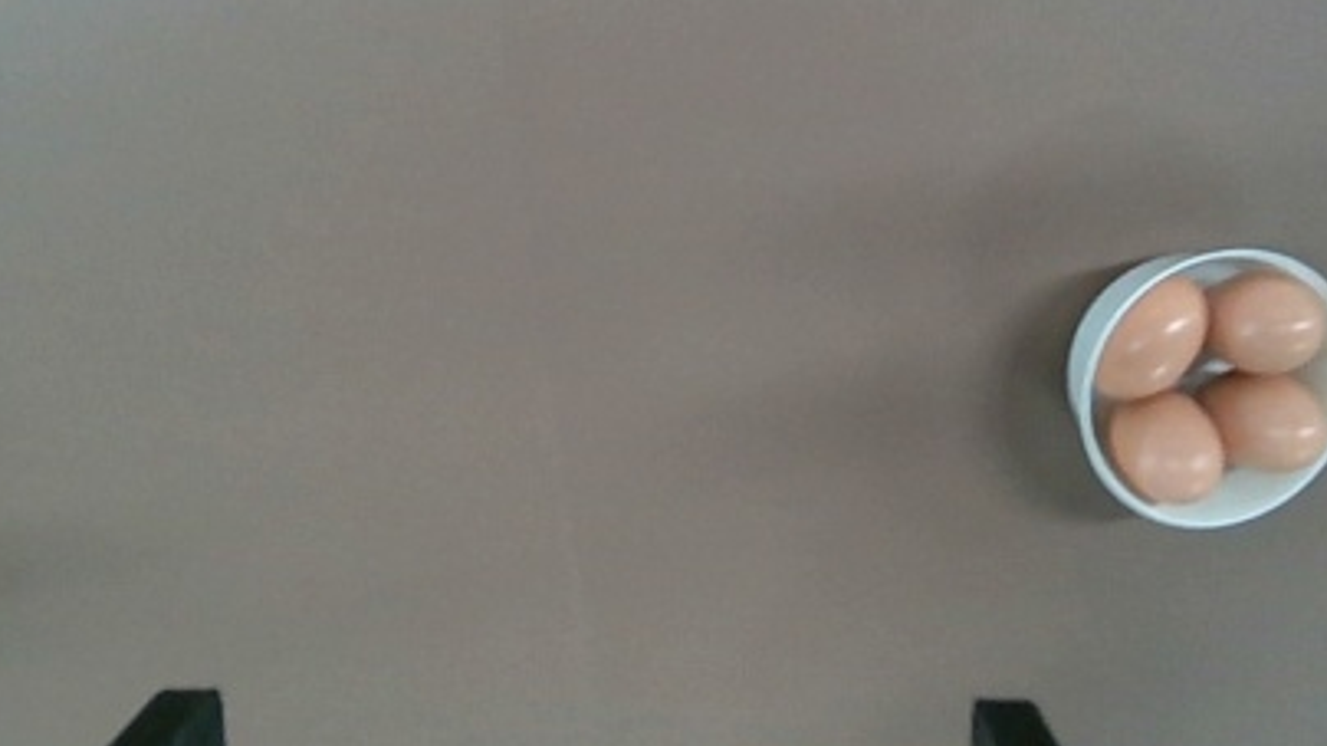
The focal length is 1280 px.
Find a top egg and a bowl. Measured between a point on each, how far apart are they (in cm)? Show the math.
Top egg: pixel (1262, 313), depth ~ 51.0 cm
Bowl: pixel (1249, 494), depth ~ 53.0 cm
Difference across the image ~ 7.7 cm
Depth difference = 53.0 - 51.0 = 2.0 cm
Distance = sqrt(difference across the image**2 + depth difference**2) = sqrt(7.7**2 + 2.0**2) = 8.0 cm
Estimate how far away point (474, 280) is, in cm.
52.1
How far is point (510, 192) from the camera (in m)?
0.514
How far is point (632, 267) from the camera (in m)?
0.526
